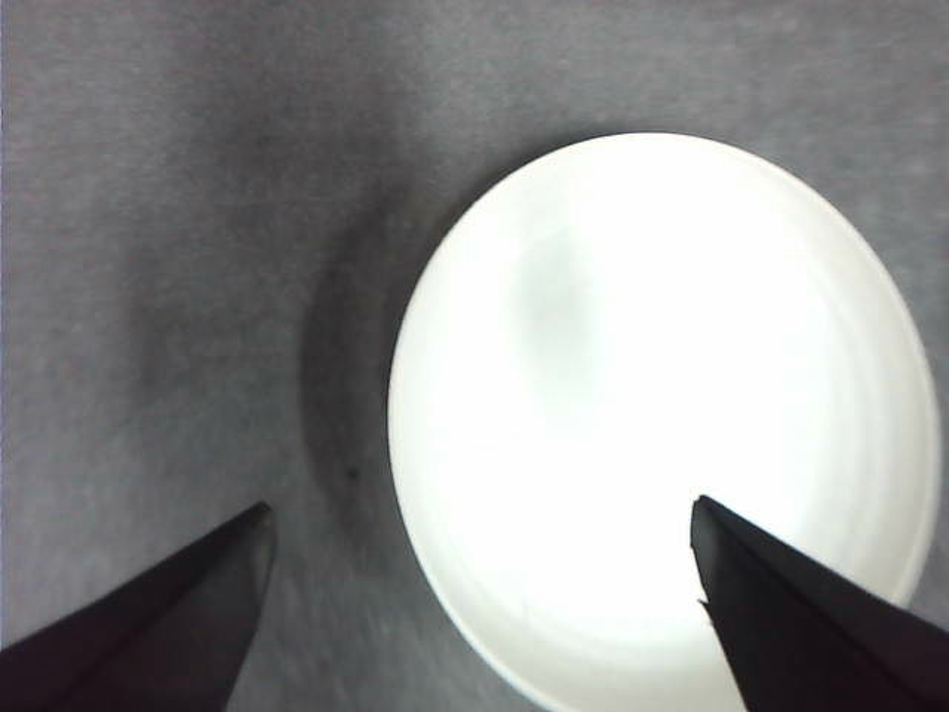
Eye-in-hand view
Is my end effector aligned on the white plate seen at (653, 416) inside 3.2 centimetres? Answer in JSON. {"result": false}
Still short of the white plate seen at (653, 416) after the jaws advance 23 centimetres straight ahead? Answer in JSON. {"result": false}
